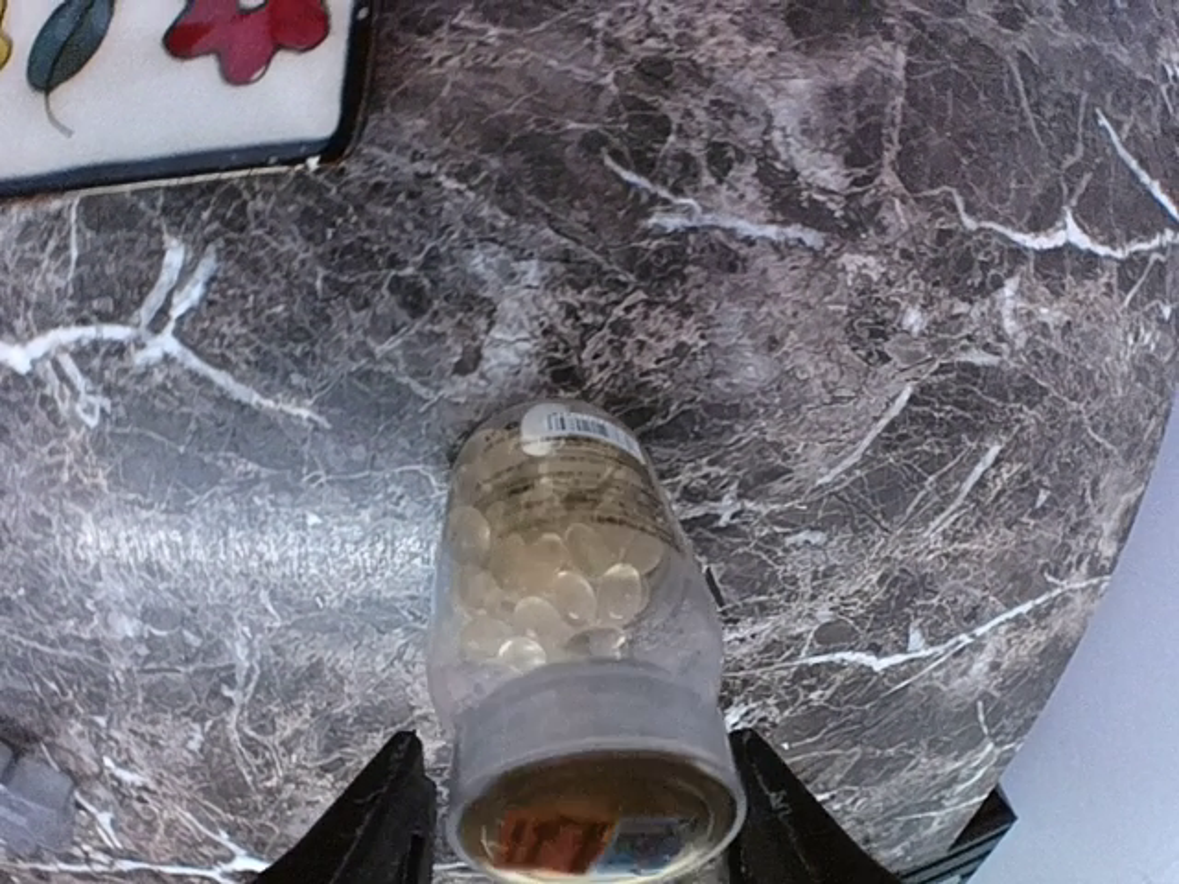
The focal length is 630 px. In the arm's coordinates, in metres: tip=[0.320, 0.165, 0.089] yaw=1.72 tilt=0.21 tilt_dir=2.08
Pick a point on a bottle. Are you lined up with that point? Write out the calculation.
Bottle: at (575, 627)
Where the gripper would land: (574, 763)
Offset right in the picture ≈ 0.000 m
Offset up in the picture ≈ 0.029 m
Picture right, in the arm's axes = (cos(yaw), sin(yaw)) = (cos(1.72), sin(1.72)) = (-0.149, 0.989)
Picture up, in the arm's axes = (-sin(yaw), cos(yaw)) = (-0.989, -0.149)
Move = offset right × picture right + offset up × picture up = 0.000 × (-0.149, 0.989) + 0.029 × (-0.989, -0.149) = (-0.029, -0.004) m
Goal = tip + move = (0.320, 0.165) + (-0.029, -0.004) = (0.291, 0.161) m
Length of the move = √((-0.029)² + (-0.004)²) = 0.029 m
Lined up (within 0.02 m)? 0.029 ≥ 0.02, so no
